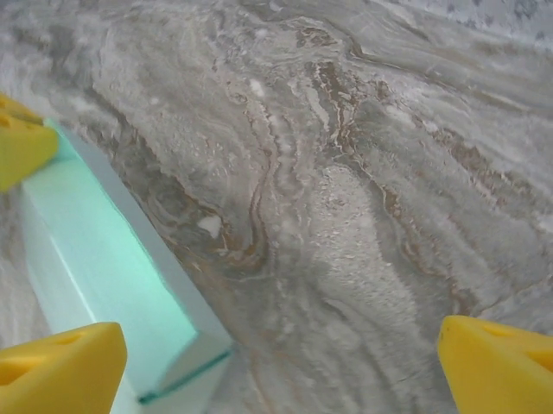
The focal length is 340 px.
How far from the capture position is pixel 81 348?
0.076 meters

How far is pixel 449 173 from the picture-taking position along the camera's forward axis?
0.990ft

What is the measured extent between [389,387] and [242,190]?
0.187m

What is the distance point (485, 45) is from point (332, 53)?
0.187m

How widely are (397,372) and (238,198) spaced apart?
0.585 feet

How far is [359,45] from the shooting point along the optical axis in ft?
1.364

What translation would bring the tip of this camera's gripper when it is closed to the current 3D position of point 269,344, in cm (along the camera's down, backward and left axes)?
(5.8, -13.5, 0.7)

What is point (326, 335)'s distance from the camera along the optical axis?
0.230 metres

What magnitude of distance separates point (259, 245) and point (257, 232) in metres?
0.012

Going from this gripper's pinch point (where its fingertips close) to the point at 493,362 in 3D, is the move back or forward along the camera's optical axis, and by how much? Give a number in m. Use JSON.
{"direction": "back", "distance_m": 0.022}

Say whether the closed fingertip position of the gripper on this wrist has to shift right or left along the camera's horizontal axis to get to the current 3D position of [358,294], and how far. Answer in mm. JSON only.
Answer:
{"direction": "right", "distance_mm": 57}

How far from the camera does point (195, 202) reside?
0.295 m

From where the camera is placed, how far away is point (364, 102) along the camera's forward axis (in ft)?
1.174

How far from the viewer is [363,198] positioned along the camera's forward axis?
29.1 centimetres

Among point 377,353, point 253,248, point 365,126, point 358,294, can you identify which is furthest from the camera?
point 365,126

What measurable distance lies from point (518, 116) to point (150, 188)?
369 millimetres

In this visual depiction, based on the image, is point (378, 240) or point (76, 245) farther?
point (378, 240)

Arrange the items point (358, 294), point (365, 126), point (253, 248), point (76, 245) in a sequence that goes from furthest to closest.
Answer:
1. point (365, 126)
2. point (253, 248)
3. point (358, 294)
4. point (76, 245)

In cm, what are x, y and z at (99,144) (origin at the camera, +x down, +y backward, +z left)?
(-6.4, -33.8, 17.9)

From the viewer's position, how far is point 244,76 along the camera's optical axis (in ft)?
1.278

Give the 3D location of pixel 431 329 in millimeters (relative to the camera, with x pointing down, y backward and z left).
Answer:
(84, -230, -106)

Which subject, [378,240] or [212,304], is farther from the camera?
[378,240]

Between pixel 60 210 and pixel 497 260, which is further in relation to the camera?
pixel 497 260

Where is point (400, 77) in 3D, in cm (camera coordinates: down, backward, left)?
(-14.7, -37.9, -13.9)

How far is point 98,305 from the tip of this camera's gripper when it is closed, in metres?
0.088

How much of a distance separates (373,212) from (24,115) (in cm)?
24.5

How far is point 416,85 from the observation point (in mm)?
370
